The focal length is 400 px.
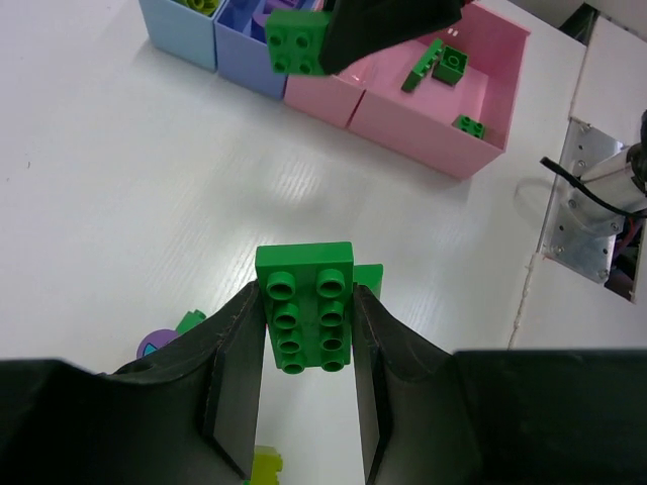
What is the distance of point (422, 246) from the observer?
0.41m

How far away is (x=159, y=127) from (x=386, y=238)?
252 millimetres

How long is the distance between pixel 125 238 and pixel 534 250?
424 mm

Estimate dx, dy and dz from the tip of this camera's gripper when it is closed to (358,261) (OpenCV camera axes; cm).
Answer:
(3.8, 0.0, 24.6)

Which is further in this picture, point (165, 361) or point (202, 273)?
point (202, 273)

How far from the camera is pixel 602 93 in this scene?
531 mm

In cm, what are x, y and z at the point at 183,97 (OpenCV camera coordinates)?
(-14.7, -14.9, 40.3)

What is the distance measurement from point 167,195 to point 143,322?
118 millimetres

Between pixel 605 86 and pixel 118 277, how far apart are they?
0.64 m

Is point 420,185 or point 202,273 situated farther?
point 420,185

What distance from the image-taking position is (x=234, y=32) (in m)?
0.35

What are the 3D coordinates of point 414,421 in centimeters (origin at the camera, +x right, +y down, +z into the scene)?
(1.2, 2.4, 5.3)

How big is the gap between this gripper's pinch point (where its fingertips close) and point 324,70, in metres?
0.14

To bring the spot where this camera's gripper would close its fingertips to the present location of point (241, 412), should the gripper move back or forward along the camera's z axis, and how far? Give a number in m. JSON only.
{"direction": "back", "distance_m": 0.049}

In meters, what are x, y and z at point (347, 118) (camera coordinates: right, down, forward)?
(0.021, -0.129, 0.411)

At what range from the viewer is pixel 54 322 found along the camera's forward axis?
32.3cm

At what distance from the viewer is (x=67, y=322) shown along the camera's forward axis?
32.6 cm

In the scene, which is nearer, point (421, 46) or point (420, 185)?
point (420, 185)

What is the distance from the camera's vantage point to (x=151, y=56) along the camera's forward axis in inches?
16.02

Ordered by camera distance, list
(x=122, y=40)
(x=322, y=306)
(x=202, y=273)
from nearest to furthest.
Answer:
(x=322, y=306), (x=202, y=273), (x=122, y=40)

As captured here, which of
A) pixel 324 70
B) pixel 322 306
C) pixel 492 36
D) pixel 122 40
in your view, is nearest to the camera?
pixel 322 306

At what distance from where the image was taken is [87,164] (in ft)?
1.19

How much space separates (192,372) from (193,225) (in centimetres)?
32.1

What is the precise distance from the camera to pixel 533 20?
0.55 metres

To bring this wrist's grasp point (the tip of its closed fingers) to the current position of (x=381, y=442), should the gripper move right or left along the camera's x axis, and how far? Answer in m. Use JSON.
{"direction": "right", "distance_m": 0.017}

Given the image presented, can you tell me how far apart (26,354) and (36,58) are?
0.28 meters

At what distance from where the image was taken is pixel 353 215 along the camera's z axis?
1.336ft
